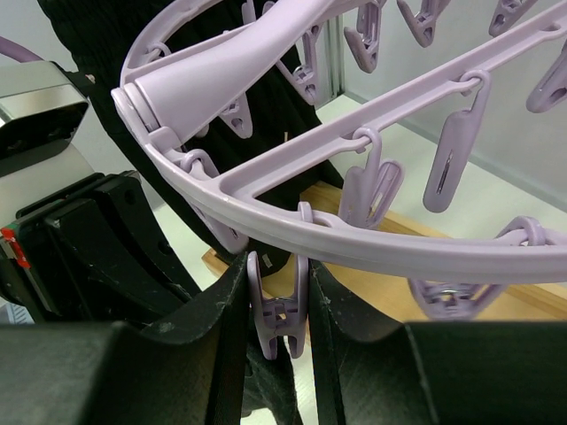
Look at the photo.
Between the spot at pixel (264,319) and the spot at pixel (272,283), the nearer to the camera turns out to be the spot at pixel (264,319).
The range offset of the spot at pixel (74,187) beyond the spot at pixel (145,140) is 4 cm.
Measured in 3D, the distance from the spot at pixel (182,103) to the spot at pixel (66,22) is 13 cm.
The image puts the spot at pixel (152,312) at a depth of 17 cm.
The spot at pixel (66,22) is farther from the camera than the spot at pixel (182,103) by 7 cm.
